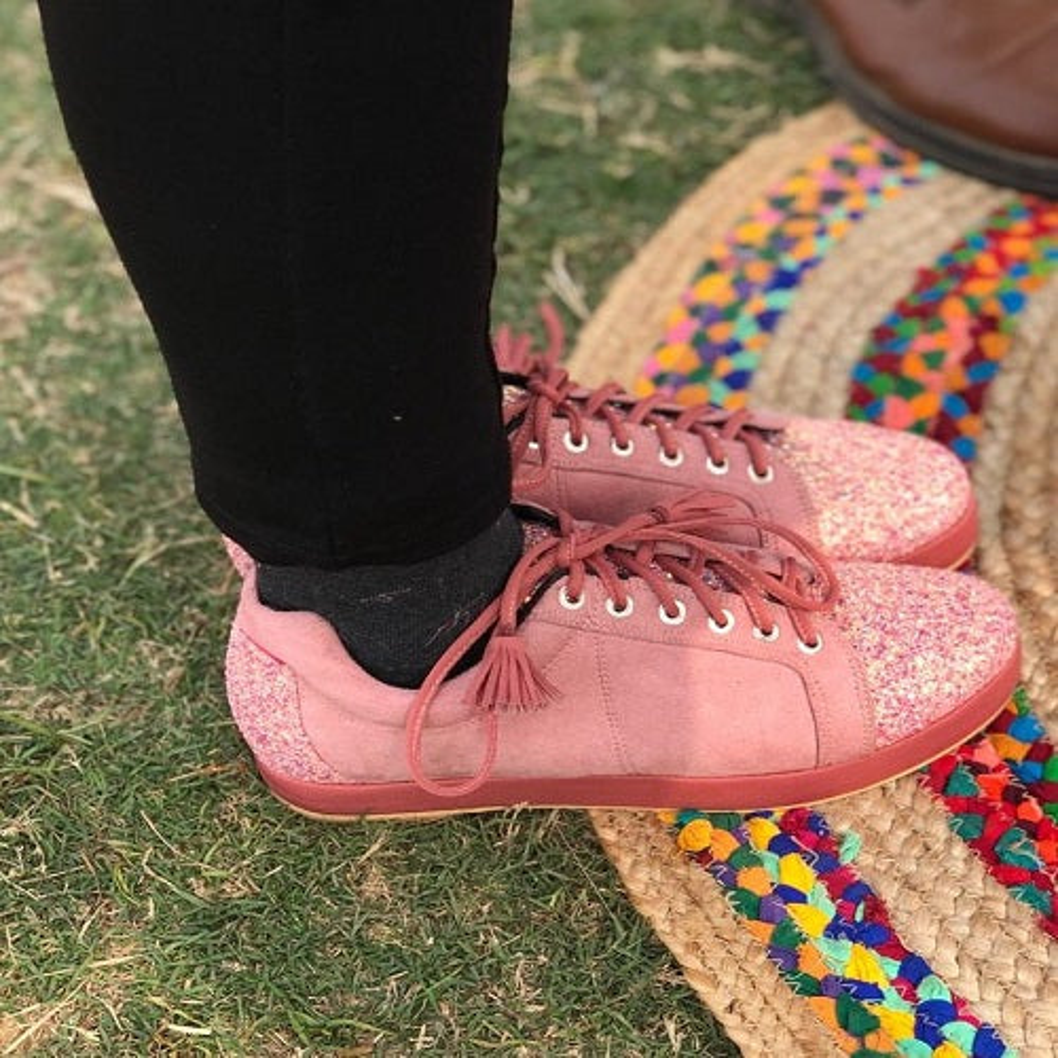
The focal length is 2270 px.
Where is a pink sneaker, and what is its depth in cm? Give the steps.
Location: (633, 680)
Opposite edges: (240, 718), (1014, 642)
Size in the image = sqrt((1014 - 240)^2 + (718 - 642)^2) = 778 px
Physical size: about 25.5 cm
Distance = focal length * physical size / size in the image = 2270 * 25.5 / 778 = 74.4 cm
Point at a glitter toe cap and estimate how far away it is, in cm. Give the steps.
Location: (877, 487)
Opposite edges: (779, 447), (957, 521)
Size in the image = sqrt((957 - 779)^2 + (521 - 447)^2) = 193 px
Physical size: about 7.0 cm
Distance = focal length * physical size / size in the image = 2270 * 7.0 / 193 = 82.3 cm
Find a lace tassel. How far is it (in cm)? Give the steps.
Location: (508, 678)
Opposite edges: (489, 640), (530, 707)
Size in the image = sqrt((530 - 489)^2 + (707 - 640)^2) = 79 px
Physical size: about 2.5 cm
Distance = focal length * physical size / size in the image = 2270 * 2.5 / 79 = 71.8 cm
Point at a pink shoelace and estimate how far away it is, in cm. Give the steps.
Location: (610, 566)
Opposite edges: (415, 697), (792, 532)
Size in the image = sqrt((792 - 415)^2 + (697 - 532)^2) = 412 px
Physical size: about 13.6 cm
Distance = focal length * physical size / size in the image = 2270 * 13.6 / 412 = 74.9 cm
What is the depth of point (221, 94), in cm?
57.8
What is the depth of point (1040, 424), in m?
0.905
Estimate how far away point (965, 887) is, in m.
0.749
